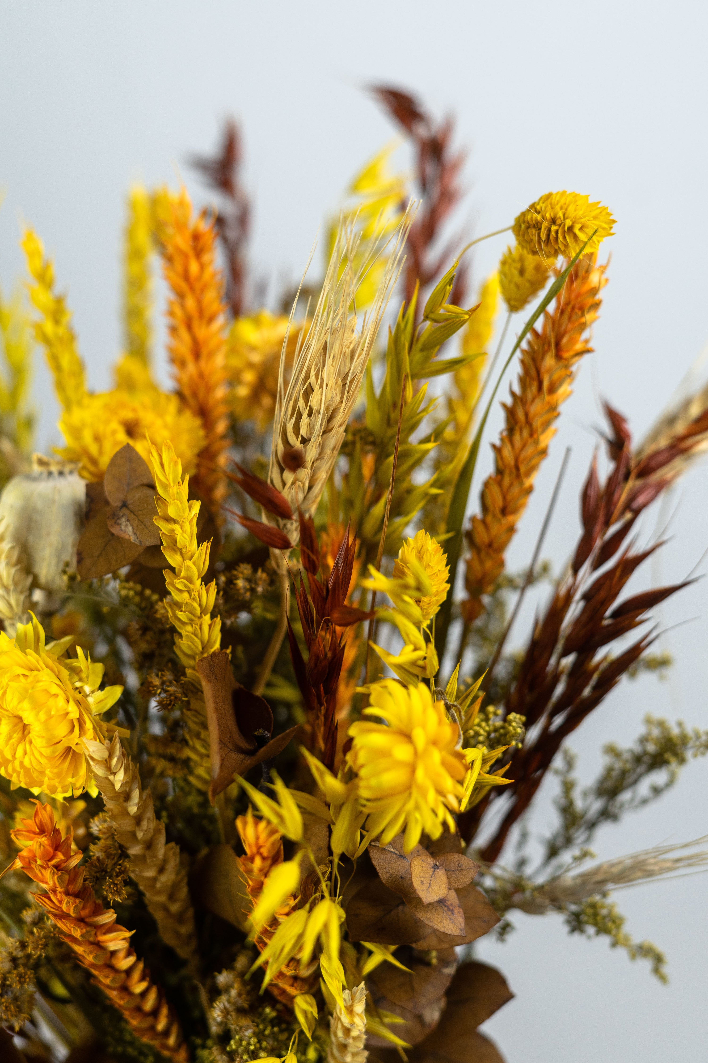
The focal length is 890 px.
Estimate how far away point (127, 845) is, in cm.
22.1
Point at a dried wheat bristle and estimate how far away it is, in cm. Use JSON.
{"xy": [328, 371], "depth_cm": 20.2}
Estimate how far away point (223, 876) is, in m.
0.236
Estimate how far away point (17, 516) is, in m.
0.255
